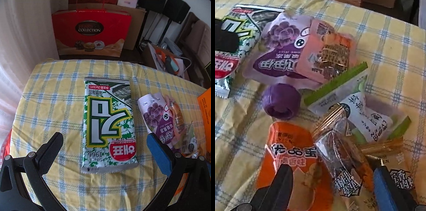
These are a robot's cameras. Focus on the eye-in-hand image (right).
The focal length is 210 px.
Question: How far into the scene is the orange packet seen at 290,158, counting from the camera, in metres?
Answer: About 0.149 m.

Question: What's the as-the-crow-flies distance from the orange packet seen at 290,158 to the purple cap seen at 282,101, in metres?
Answer: About 0.044 m.

Question: In this image, is the purple cap seen at 282,101 narrower than 0.08 m? Return a boolean.
Answer: True

